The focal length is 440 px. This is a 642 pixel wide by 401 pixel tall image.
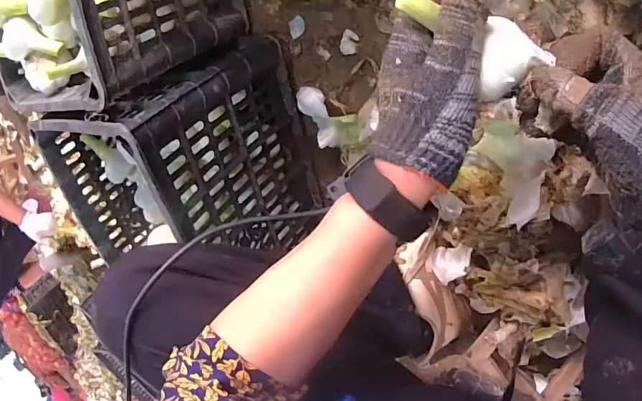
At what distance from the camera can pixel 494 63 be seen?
23.2 cm

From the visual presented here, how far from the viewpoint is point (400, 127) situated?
0.238 meters

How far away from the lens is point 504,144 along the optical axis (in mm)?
347

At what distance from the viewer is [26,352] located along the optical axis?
7.221 ft

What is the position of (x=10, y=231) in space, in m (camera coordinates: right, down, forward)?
(-0.962, 0.092, 1.118)

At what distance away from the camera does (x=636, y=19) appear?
0.901 ft

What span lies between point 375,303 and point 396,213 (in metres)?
0.242

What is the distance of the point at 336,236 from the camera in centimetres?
25.1

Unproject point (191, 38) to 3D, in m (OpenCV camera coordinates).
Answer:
(-0.140, -0.174, 0.438)

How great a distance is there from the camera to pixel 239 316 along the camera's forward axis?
26.5 cm

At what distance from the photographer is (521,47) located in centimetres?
22.8

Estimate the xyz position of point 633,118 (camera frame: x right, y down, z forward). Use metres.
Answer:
(0.157, -0.042, 0.180)

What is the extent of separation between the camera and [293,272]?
254 mm
